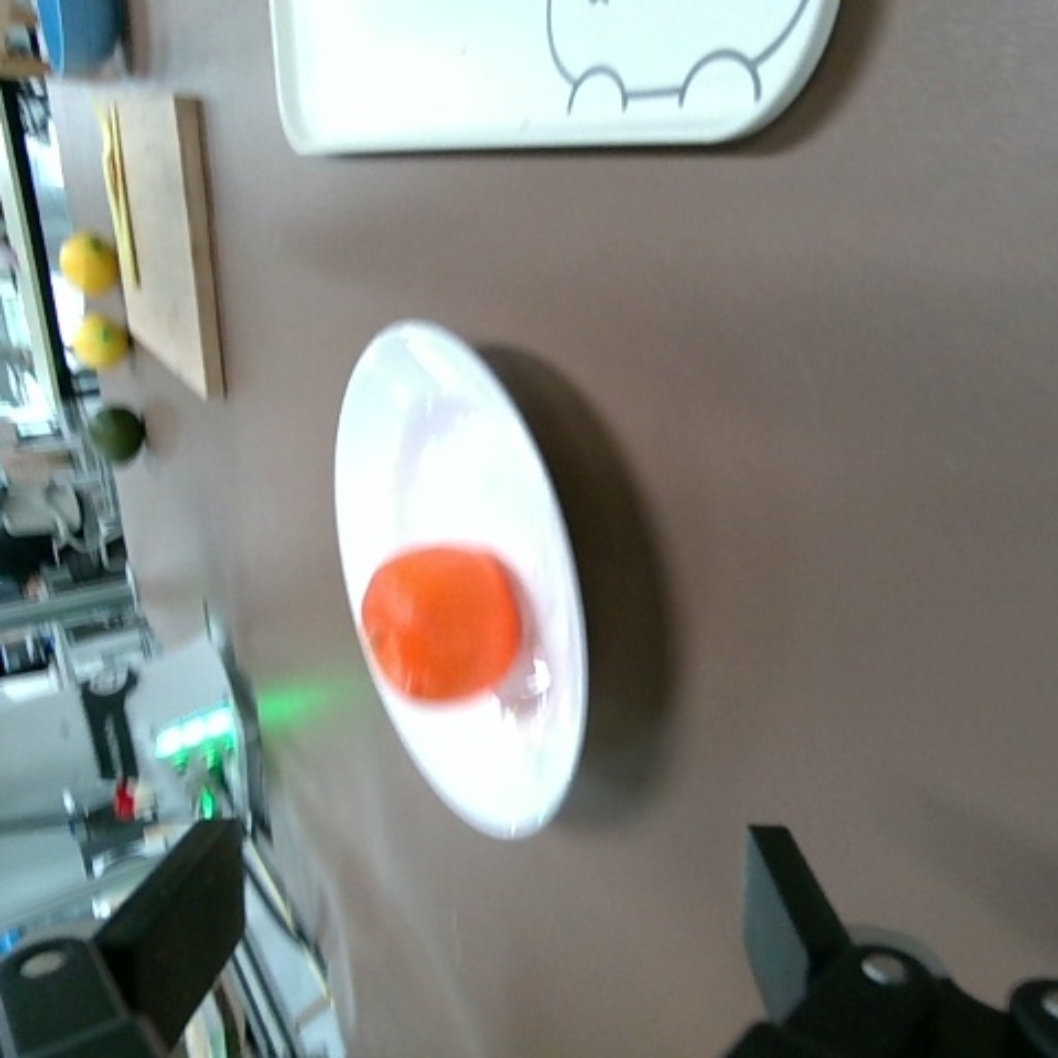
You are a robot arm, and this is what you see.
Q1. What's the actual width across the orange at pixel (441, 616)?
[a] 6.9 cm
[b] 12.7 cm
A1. [a]

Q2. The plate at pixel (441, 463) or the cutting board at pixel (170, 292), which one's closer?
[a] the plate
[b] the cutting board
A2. [a]

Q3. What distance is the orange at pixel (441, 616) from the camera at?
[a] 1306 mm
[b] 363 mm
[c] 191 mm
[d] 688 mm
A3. [b]

